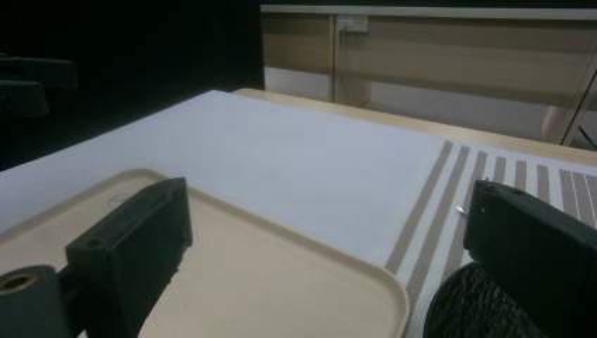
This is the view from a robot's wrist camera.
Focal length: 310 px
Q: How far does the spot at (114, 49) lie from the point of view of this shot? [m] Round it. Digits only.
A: 0.8
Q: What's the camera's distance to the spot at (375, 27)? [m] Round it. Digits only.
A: 1.6
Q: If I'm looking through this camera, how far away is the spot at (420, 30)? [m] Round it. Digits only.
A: 1.5
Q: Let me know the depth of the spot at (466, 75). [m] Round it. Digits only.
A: 1.4
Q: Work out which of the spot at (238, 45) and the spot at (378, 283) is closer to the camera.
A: spot at (378, 283)
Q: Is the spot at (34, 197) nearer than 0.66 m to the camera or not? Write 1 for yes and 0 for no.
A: 1
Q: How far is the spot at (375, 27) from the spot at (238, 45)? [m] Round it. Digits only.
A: 0.7
